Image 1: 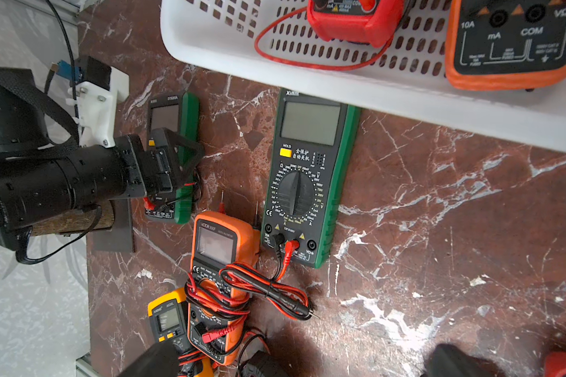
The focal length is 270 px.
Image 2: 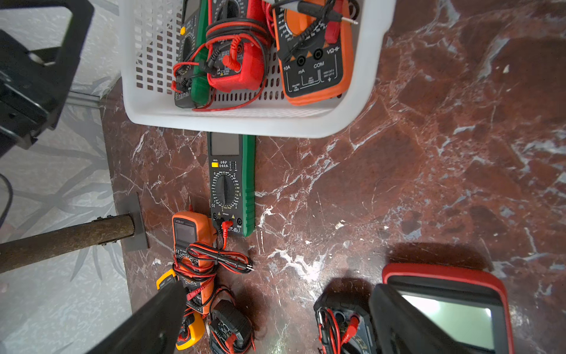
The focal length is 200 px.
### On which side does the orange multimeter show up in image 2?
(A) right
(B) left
(B) left

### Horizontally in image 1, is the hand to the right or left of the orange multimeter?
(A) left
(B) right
(A) left

